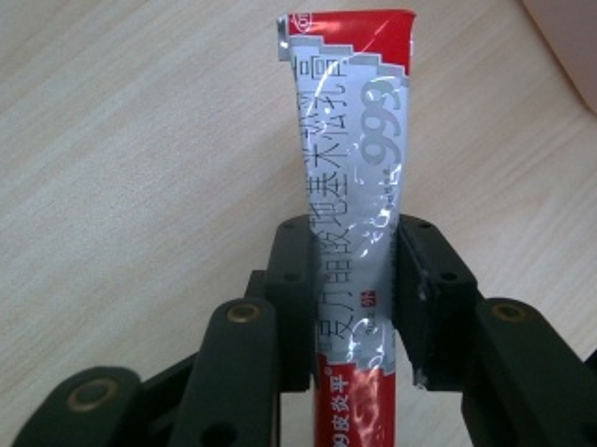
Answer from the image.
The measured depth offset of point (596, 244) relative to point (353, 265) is 7.8 centimetres.
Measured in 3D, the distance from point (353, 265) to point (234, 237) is 6.5 centimetres.
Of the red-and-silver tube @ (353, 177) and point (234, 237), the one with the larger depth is point (234, 237).
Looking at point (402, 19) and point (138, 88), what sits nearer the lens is point (402, 19).
